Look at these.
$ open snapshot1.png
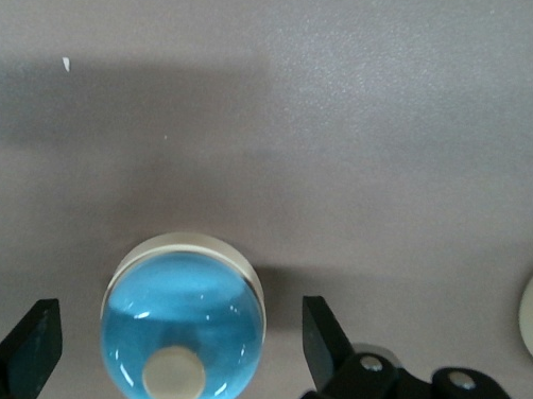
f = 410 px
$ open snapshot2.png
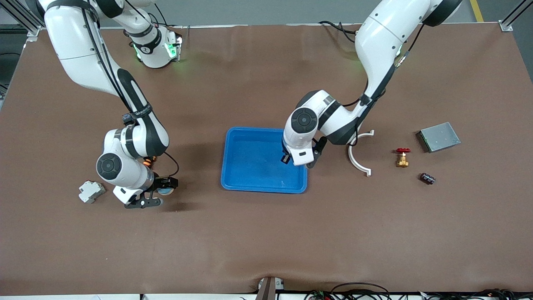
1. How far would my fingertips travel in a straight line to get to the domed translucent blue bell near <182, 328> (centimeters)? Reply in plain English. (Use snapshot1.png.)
Something like 3.3 centimeters.
